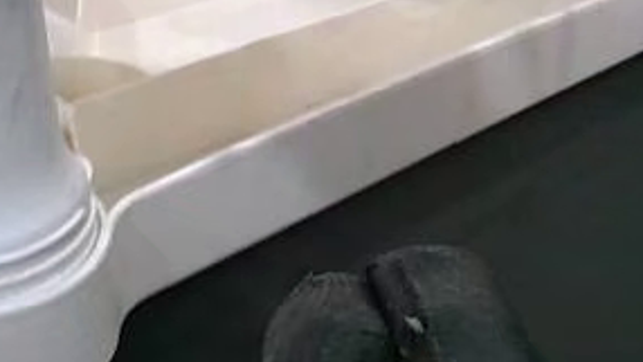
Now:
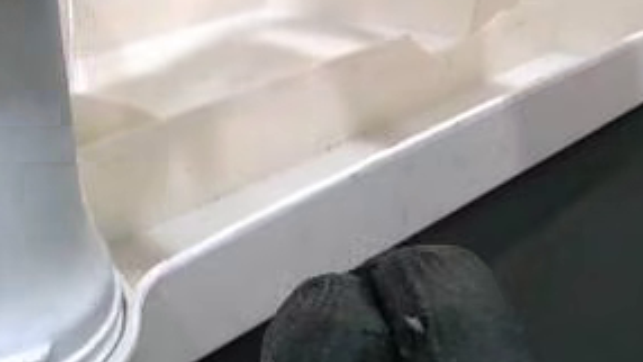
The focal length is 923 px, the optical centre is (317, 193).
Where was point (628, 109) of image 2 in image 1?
[610, 67]
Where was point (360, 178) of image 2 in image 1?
[325, 121]
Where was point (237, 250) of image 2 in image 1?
[208, 182]
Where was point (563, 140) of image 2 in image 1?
[539, 95]
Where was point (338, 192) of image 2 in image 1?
[304, 133]
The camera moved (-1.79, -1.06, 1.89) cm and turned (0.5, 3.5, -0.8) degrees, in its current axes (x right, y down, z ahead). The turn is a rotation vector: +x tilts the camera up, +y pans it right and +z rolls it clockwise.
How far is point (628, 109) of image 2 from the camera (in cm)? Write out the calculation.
Match in image 1: (610, 67)
Lens distortion: small
Without the rotation = (610, 67) rotated by (-0.5, -3.5, 0.8) degrees = (550, 81)
Shift in x = 550 - 628 = -78 px
Pixels from centre = 550 - 317 = 233 px
Depth = (focal length * move right - pixels from centre * move ahead) / shift = (923 * (-1.79) - 233 * 1.89) / (-78) = (-1652.17 - 440.37) / (-78) = -2092.54 / (-78) = 26.8 cm
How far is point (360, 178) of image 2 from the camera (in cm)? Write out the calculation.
Match in image 1: (325, 121)
Lens distortion: small
Without the rotation = (325, 121) rotated by (-0.5, -3.5, 0.8) degrees = (270, 129)
Shift in x = 270 - 360 = -90 px
Pixels from centre = 270 - 317 = -47 px
Depth = (focal length * move right - pixels from centre * move ahead) / shift = (923 * (-1.79) - (-47) * 1.89) / (-90) = (-1652.17 - (-88.83)) / (-90) = -1563.34 / (-90) = 17.4 cm
